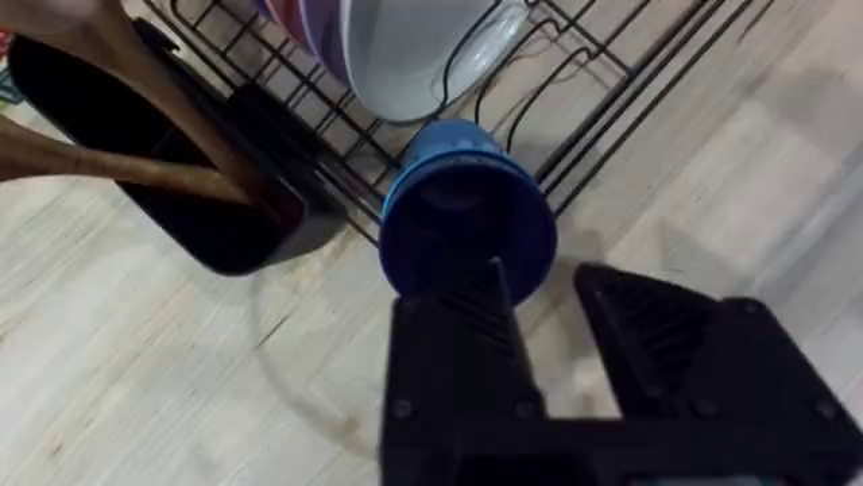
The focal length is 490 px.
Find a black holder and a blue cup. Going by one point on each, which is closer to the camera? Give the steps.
Black holder: pixel (189, 203), depth ≈ 24.7 cm
Blue cup: pixel (465, 223), depth ≈ 27.9 cm
Depths: 24.7 < 27.9
Closer: black holder
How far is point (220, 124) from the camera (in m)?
0.229
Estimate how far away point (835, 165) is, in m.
0.338
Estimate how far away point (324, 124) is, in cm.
34.2
